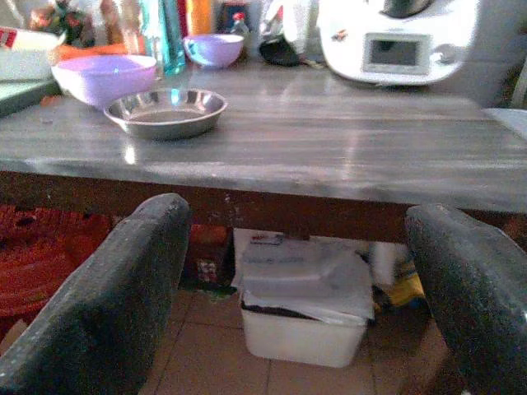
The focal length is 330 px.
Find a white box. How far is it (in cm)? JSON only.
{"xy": [305, 341], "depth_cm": 84.1}
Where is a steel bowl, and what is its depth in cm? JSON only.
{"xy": [161, 114], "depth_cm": 47.3}
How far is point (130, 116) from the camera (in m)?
0.46
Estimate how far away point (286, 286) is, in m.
0.82
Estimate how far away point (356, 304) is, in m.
0.78
